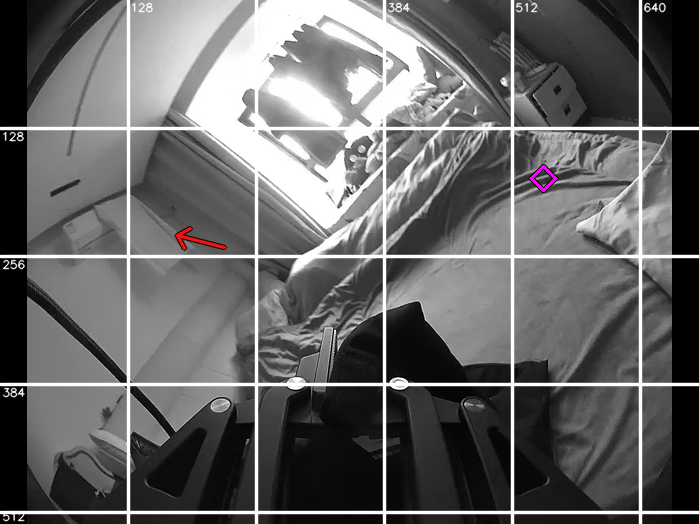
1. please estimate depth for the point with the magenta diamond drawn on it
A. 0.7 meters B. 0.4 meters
B. 0.4 meters
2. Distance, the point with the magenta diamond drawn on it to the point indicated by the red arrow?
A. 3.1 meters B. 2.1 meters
B. 2.1 meters
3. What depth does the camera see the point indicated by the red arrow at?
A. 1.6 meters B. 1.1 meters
A. 1.6 meters
